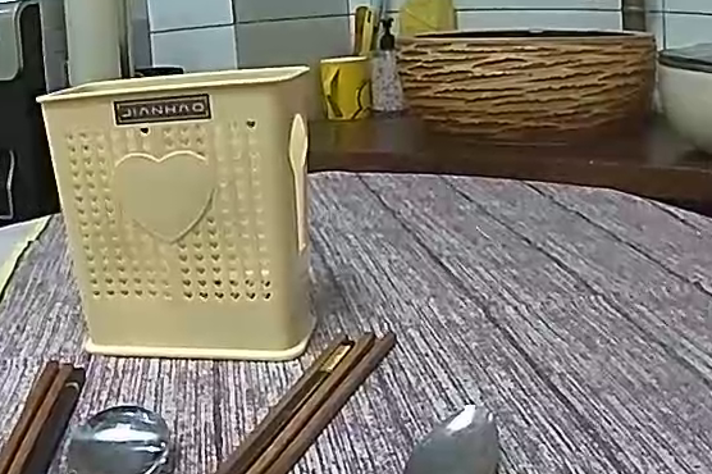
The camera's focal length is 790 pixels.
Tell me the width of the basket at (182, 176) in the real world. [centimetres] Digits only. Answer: 13.4
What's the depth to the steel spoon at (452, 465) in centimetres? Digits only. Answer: 29.7
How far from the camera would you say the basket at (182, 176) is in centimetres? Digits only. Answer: 40.4
